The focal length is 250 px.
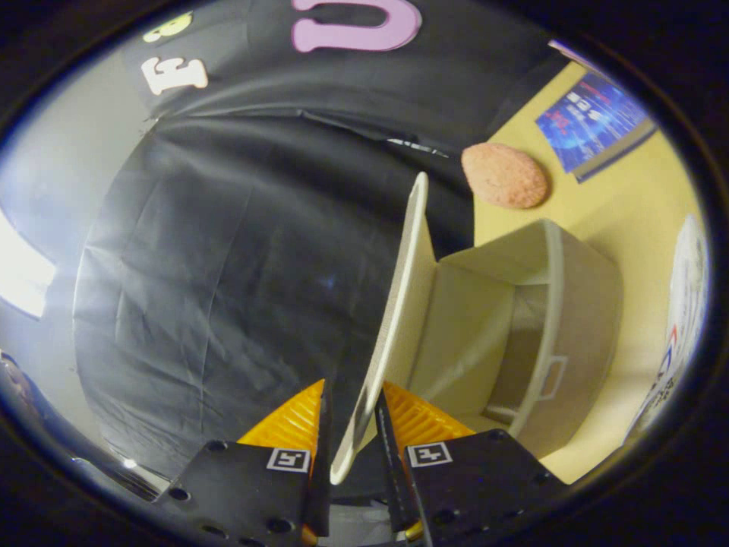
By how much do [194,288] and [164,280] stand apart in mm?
126

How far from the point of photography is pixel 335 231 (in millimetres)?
711

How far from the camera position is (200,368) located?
0.593 metres

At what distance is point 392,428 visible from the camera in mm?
81

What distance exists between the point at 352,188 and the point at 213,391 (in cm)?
85.4

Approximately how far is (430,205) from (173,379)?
3.429ft

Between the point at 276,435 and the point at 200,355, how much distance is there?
728 mm

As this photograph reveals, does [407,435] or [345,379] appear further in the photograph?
[345,379]

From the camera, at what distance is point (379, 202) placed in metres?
0.741

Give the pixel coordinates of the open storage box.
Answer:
[565, 334]

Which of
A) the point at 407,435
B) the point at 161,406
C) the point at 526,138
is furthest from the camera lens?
the point at 161,406

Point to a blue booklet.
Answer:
(591,121)

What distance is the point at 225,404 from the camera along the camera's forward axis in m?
0.592

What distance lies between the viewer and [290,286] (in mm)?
681

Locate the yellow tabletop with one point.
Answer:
(626,205)

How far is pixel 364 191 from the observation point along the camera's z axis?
73.6cm

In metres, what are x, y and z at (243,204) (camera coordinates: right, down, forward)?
(-0.363, -0.244, 0.667)

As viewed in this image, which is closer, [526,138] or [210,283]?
[526,138]

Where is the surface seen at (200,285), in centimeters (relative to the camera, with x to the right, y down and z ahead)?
(-48.6, 3.5, 62.5)

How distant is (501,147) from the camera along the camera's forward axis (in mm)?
240
